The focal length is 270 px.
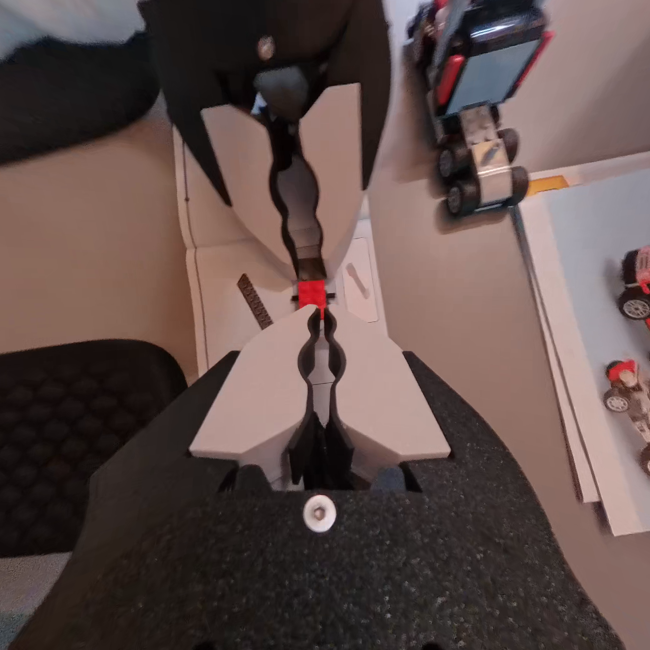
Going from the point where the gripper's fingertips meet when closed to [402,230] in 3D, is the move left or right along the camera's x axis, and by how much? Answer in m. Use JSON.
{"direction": "right", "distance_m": 0.052}

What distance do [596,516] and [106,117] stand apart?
1.317 feet

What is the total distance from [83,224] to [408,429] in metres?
0.253

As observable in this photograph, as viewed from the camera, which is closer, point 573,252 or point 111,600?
point 111,600

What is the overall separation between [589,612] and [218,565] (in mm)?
59

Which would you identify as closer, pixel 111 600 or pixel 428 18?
pixel 111 600

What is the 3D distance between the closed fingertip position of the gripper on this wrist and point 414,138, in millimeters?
136

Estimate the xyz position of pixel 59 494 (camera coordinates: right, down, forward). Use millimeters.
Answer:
(-158, 101, 162)

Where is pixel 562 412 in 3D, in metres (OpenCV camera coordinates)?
(0.139, 0.051, 0.160)

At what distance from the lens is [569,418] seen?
6.28 inches

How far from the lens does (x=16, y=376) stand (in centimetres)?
16.9

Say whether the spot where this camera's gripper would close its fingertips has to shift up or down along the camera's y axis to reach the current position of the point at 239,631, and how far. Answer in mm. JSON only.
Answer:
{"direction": "down", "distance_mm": 51}

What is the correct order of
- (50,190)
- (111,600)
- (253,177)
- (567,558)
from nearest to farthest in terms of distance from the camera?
1. (111,600)
2. (253,177)
3. (567,558)
4. (50,190)

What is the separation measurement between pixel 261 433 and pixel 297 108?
150 millimetres

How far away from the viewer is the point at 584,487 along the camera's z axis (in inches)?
6.11

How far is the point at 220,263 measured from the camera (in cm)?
18.5

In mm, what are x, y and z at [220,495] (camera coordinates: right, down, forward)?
(-20, 33, 52)

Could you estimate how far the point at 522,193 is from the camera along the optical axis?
0.155 m

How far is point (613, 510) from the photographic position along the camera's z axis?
5.96 inches

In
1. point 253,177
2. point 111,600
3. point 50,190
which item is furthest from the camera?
point 50,190

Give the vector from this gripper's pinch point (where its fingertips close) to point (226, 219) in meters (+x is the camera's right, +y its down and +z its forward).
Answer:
(-0.065, -0.064, 0.042)

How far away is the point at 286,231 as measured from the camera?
0.156 meters

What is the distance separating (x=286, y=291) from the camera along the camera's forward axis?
180 millimetres

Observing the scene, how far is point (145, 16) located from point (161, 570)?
0.166 meters

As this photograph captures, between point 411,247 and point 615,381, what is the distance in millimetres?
141

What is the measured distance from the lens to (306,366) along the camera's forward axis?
0.100 meters

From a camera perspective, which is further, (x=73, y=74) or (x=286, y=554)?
(x=73, y=74)
